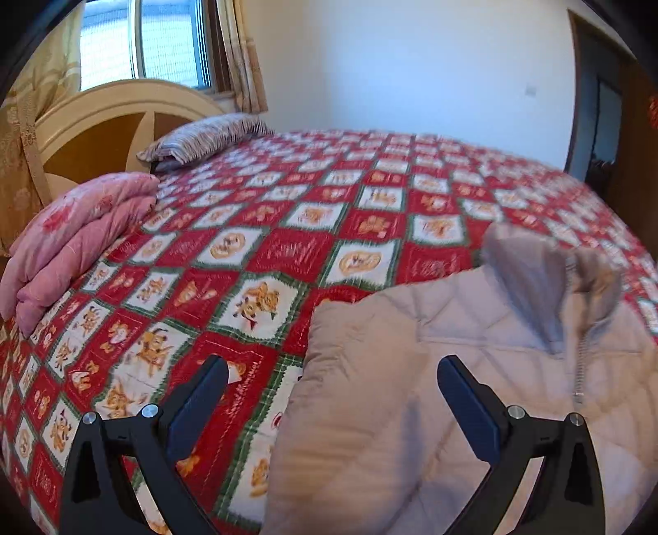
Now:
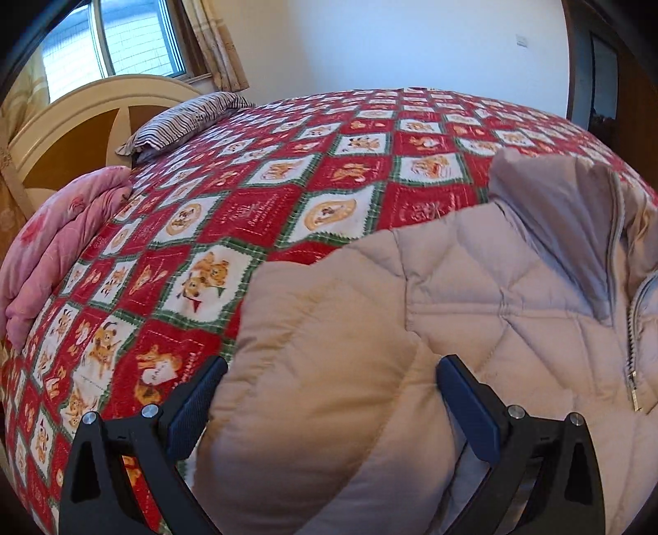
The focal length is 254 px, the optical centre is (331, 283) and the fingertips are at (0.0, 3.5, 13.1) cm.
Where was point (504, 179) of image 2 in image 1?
[493, 252]
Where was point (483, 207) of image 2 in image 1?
[475, 271]
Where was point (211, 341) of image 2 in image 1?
[271, 354]
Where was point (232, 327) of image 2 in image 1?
[287, 344]
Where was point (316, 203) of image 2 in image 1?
[347, 251]
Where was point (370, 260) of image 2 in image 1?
[394, 306]
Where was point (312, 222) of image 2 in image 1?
[345, 267]
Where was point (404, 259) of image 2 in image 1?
[417, 307]
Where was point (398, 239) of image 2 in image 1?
[413, 293]
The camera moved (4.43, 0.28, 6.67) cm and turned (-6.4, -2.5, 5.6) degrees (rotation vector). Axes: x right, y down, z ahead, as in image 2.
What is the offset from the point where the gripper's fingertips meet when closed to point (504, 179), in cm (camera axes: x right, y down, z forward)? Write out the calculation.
Match in image 1: (493, 252)
Lens distortion: too large to triangulate
Depth by eye: about 15.2 cm
Right of the camera: about 13.6 cm
Down from the camera: about -8.1 cm
Offset = (right, down, depth) - fingertips = (13.6, -8.1, 15.2) - (0.0, 3.5, 13.1) = (13.6, -11.6, 2.1) cm
Would closing now pinch that exact spot? no
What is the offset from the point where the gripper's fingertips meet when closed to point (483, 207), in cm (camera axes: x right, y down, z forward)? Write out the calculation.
Match in image 1: (475, 271)
Lens distortion: too large to triangulate
Depth by eye: about 15.7 cm
Right of the camera: about 11.3 cm
Down from the camera: about -5.6 cm
Offset = (right, down, depth) - fingertips = (11.3, -5.6, 15.7) - (0.0, 3.5, 13.1) = (11.3, -9.1, 2.6) cm
Would closing now pinch that exact spot? no
